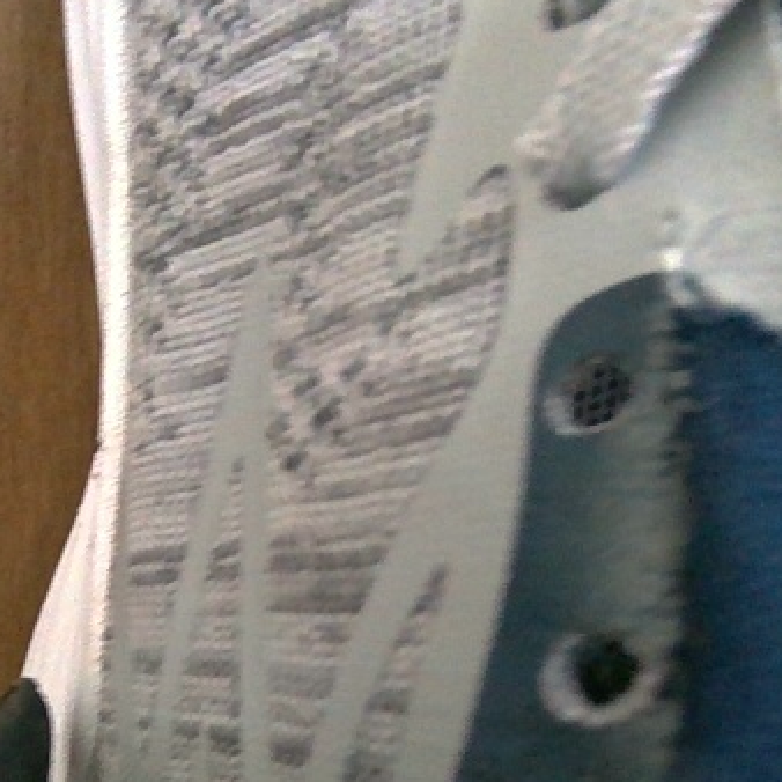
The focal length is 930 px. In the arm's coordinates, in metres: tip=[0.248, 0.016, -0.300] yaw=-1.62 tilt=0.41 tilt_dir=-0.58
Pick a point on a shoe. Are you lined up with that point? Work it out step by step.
Shoe: pixel (549, 288)
Spot straight below the gripper: (339, 712)
Offset right in the image ≈ -0.004 m
Offset up in the image ≈ 0.043 m
Image right, in the arm's axes = (cos(yaw), sin(yaw)) = (cos(-1.62), sin(-1.62)) = (-0.049, -0.999)
Image up, in the arm's axes = (-sin(yaw), cos(yaw)) = (0.999, -0.049)
Move = offset right · image right + offset up · image up = -0.004 · (-0.049, -0.999) + 0.043 · (0.999, -0.049) = (0.043, 0.002) m
Goal = tip + move = (0.248, 0.016) + (0.043, 0.002) = (0.291, 0.018) m
Length of the move = √(0.043² + 0.002²) = 0.043 m
Lined up (within 0.02 m)? 0.043 ≥ 0.02, so no
